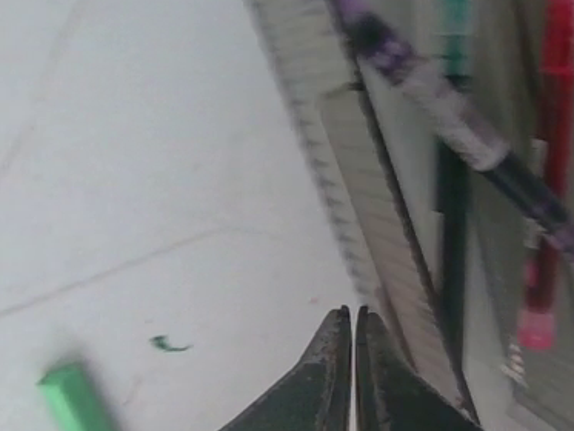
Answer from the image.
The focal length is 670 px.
How far from the spot at pixel 203,59 is the spot at pixel 379,394 in inches? No need to be exact.
=> Approximately 6in.
If I'm looking through this camera, how far away is the spot at pixel 216,188 in inches? No need to be exact.
=> Approximately 9in.
How far back from the lens is the spot at pixel 379,394 in inches? No need to be exact.
=> Approximately 4in.
